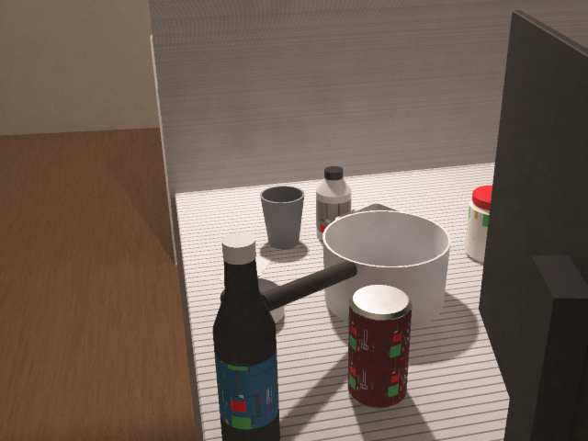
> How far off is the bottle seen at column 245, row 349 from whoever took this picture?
60.8 cm.
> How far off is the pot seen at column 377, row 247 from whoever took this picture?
99.3 cm.
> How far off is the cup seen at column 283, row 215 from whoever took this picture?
103.9 cm.
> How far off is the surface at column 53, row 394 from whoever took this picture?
176.8 cm.
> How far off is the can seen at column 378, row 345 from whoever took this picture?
68.9 cm.
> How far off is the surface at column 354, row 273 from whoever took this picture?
83.1 cm.
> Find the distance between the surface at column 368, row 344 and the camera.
69.2 cm.
